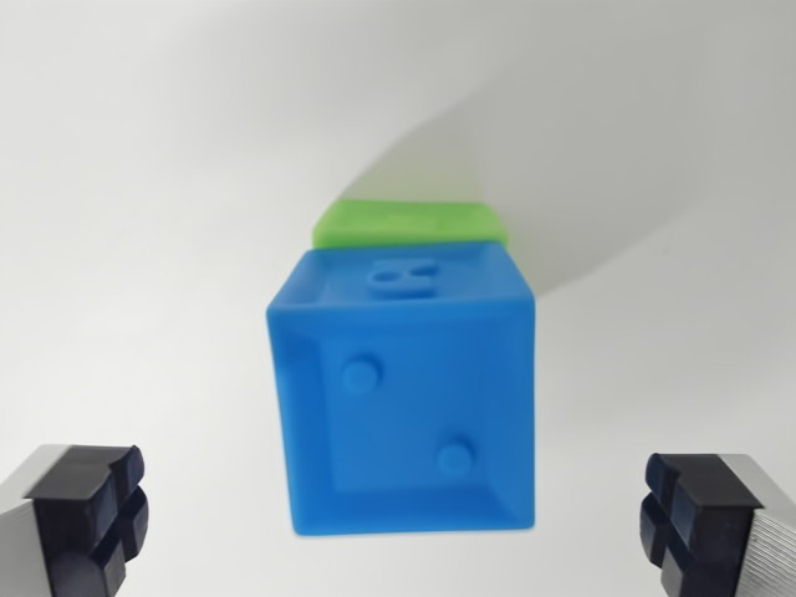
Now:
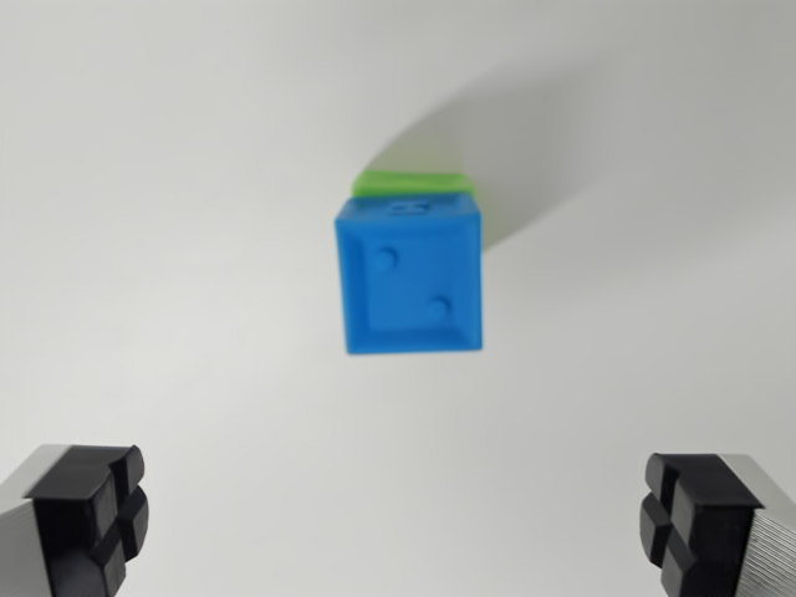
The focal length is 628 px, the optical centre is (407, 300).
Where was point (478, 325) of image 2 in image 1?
[529, 488]
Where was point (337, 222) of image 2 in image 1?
[272, 313]
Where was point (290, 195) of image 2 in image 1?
[232, 236]
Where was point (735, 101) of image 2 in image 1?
out of view
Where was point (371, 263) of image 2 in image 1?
[334, 379]
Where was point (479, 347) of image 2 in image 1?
[529, 525]
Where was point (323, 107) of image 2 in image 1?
[279, 106]
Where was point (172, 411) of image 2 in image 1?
hidden
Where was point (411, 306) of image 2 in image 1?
[407, 454]
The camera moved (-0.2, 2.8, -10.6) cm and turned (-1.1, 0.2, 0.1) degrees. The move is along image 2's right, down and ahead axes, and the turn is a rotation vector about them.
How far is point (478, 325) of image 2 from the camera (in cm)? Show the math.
Same point in image 1: (529, 488)
Lens distortion: small
Without the rotation = (529, 488) rotated by (1.1, -0.2, -0.1) degrees = (526, 475)
Shift in y = 475 − 325 = 150 px
Pixels from centre = 475 − 300 = 175 px
Depth = (focal length × move down − pixels from centre × move ahead) / shift = (628 × 2.8 − 175 × (-10.6)) / 150 = (1758.4 − (-1855)) / 150 = 3613.4 / 150 = 24.1 cm
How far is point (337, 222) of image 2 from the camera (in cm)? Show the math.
Same point in image 1: (272, 313)
Lens distortion: small
Without the rotation = (272, 313) rotated by (1.1, -0.2, -0.1) degrees = (270, 301)
Shift in y = 301 − 222 = 79 px
Pixels from centre = 301 − 300 = 1 px
Depth = (focal length × move down − pixels from centre × move ahead) / shift = (628 × 2.8 − 1 × (-10.6)) / 79 = (1758.4 − (-10.6)) / 79 = 1769 / 79 = 22.4 cm
